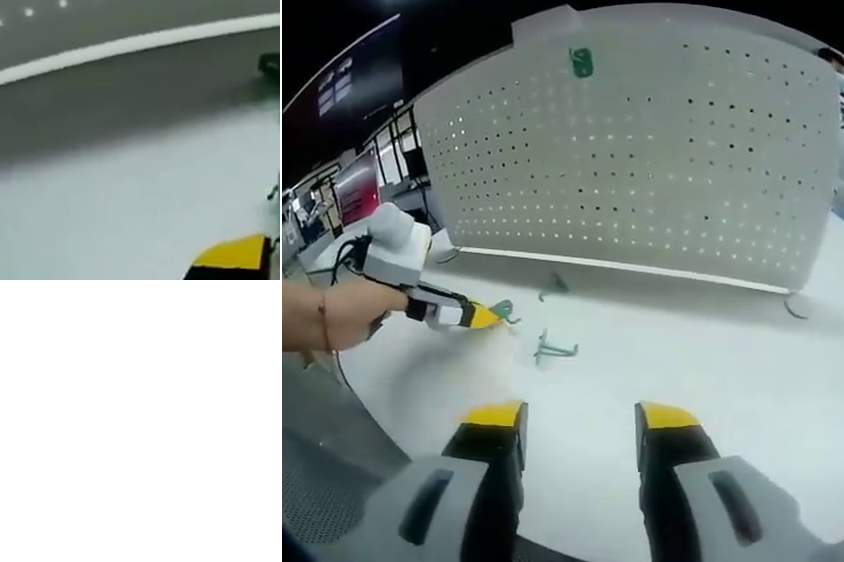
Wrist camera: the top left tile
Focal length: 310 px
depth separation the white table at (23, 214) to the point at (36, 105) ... 4.8 centimetres
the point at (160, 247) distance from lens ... 13.5 centimetres
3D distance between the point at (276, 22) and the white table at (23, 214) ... 22.9 centimetres
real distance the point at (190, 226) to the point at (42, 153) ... 9.8 centimetres
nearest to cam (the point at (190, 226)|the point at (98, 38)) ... The point at (190, 226)
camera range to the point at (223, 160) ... 15.4 centimetres
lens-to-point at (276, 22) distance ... 21.6 centimetres
